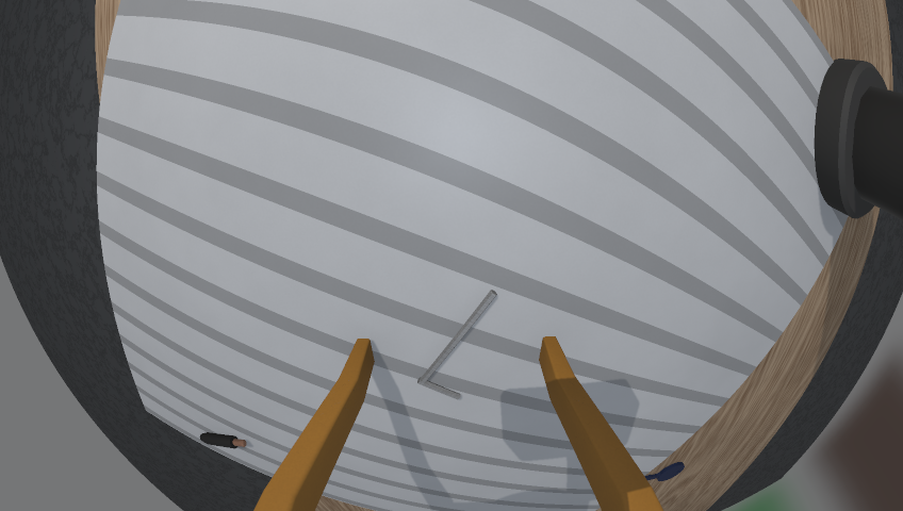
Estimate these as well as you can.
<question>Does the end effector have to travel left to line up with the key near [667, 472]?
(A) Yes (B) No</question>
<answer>B</answer>
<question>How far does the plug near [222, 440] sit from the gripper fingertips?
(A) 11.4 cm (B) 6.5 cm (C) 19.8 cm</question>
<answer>C</answer>
